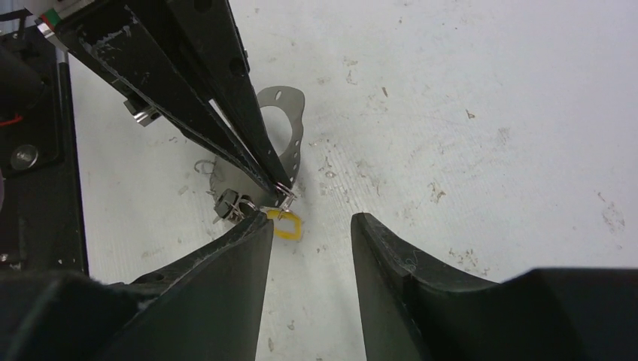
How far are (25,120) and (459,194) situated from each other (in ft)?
1.585

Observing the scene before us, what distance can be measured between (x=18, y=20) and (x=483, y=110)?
58.4 cm

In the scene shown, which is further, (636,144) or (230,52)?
(636,144)

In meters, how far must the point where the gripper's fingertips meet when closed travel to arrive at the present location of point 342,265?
0.169

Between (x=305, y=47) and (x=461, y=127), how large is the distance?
19.7 centimetres

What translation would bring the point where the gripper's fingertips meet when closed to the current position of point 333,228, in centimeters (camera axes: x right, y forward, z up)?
(1.9, 16.7, -2.8)

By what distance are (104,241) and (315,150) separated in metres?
0.234

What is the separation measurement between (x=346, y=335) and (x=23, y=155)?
0.394 m

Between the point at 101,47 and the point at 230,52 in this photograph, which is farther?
the point at 230,52

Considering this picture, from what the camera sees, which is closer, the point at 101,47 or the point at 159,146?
the point at 101,47

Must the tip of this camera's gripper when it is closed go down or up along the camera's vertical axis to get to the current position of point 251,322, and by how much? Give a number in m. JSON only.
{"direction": "down", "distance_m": 0.030}

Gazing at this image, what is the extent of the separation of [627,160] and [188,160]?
443mm

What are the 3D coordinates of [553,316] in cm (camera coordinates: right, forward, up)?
(2.3, 3.1, -1.3)

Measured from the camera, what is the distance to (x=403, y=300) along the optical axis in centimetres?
6.5

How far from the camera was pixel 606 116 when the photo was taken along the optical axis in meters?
0.331

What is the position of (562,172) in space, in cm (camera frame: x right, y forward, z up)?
(24.1, 31.7, 0.7)

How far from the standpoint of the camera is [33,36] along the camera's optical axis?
40.8 centimetres

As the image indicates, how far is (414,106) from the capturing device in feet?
1.147

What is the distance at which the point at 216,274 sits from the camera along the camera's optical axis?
0.256ft

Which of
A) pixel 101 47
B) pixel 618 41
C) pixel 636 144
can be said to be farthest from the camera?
pixel 618 41

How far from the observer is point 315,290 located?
300 millimetres

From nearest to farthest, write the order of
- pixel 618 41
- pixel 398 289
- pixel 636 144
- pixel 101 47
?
pixel 398 289
pixel 101 47
pixel 636 144
pixel 618 41

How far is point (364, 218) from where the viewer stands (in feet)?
0.415

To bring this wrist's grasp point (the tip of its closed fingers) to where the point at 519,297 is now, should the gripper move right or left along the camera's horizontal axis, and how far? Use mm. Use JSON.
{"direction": "right", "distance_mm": 24}

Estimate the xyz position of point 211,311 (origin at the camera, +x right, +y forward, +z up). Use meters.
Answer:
(-0.023, 0.069, -0.028)

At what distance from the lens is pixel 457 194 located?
31.8 centimetres

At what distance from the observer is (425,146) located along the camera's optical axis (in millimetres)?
335
